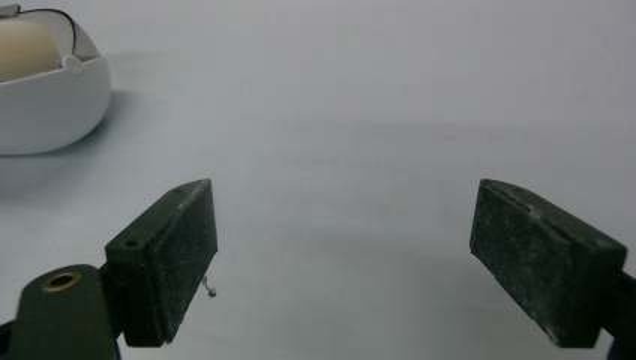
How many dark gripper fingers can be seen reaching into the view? There are two dark gripper fingers.
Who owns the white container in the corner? Can't tell from the photo.
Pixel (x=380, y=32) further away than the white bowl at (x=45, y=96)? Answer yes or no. yes
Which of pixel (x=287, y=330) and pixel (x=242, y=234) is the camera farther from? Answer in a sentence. Between pixel (x=287, y=330) and pixel (x=242, y=234), the object deeper in the scene is pixel (x=242, y=234).
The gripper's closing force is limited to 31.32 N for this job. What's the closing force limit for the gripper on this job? The closing force limit is 31.32 N.
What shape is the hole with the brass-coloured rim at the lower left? Round.
